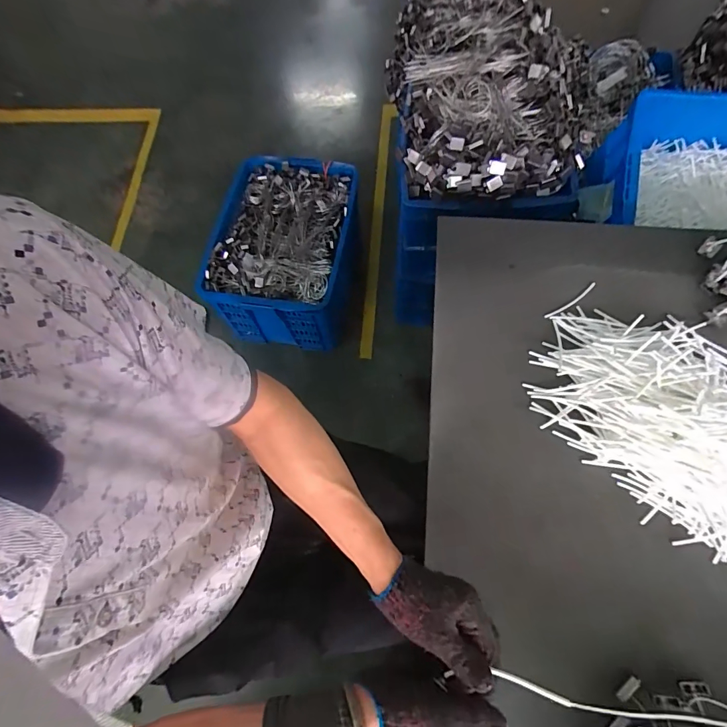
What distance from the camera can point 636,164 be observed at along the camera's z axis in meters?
0.935

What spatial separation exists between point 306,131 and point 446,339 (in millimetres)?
1981

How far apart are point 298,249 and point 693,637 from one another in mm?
1379

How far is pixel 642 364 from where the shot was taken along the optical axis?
611mm

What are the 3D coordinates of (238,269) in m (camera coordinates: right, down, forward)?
(-0.416, -0.312, 1.330)

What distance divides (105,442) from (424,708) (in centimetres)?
36.6

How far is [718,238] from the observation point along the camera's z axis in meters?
0.753

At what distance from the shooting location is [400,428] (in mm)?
1506

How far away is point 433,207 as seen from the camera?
98.6 centimetres

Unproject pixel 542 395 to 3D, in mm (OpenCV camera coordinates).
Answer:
(288, 52, 643)

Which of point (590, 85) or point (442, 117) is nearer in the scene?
point (442, 117)

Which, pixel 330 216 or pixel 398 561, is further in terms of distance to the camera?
pixel 330 216

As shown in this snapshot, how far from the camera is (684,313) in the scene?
0.699 metres

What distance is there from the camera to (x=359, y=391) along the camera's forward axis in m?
1.558

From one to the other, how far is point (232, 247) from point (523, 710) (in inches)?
52.56

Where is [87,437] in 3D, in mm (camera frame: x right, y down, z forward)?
(-168, 45, 243)

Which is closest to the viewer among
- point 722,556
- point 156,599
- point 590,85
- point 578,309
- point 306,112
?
point 156,599

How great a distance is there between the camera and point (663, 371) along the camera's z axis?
1.971 feet

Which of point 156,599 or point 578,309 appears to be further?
point 578,309

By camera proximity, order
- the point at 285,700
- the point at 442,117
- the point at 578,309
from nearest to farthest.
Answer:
1. the point at 285,700
2. the point at 578,309
3. the point at 442,117

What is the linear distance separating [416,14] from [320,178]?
59.0 centimetres

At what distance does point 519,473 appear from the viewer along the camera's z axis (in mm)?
633

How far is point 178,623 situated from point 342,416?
1.168m
